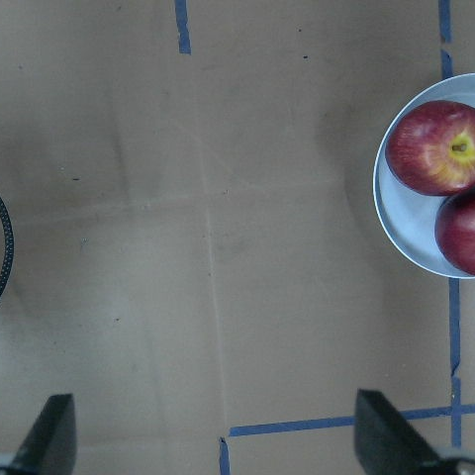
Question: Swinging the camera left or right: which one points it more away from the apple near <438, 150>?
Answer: Left.

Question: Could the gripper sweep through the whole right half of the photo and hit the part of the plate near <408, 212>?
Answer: Yes.

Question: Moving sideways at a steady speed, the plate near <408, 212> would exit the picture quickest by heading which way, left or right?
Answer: Right.

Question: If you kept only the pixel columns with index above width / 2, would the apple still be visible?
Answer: Yes.

